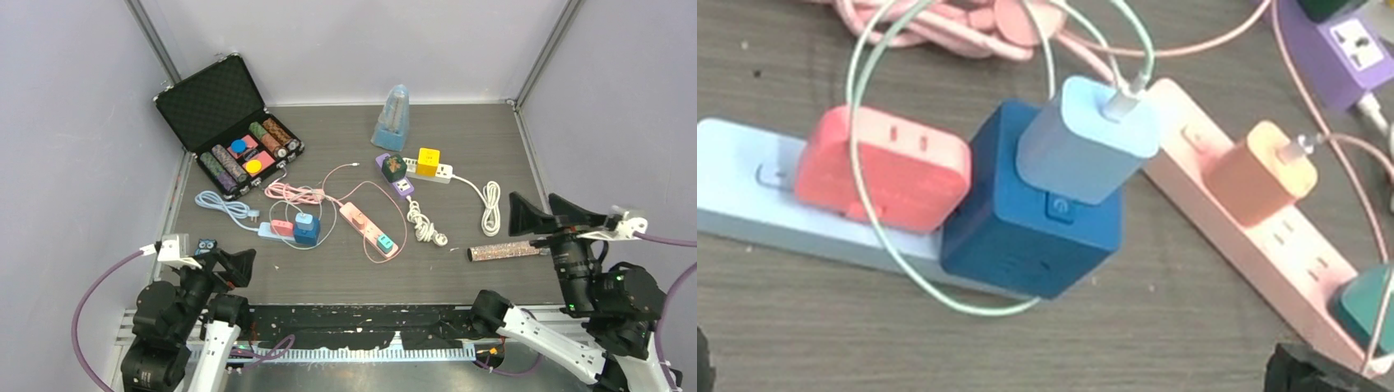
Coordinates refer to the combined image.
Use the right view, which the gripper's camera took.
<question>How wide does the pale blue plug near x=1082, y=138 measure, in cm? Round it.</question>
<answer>5 cm</answer>
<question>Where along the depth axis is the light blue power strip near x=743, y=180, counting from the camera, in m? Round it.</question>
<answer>0.39 m</answer>
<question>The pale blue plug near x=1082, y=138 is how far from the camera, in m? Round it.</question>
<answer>0.34 m</answer>
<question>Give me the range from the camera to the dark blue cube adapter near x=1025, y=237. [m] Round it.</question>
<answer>0.38 m</answer>
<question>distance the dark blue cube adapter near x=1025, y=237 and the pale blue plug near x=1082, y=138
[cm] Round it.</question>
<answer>5 cm</answer>
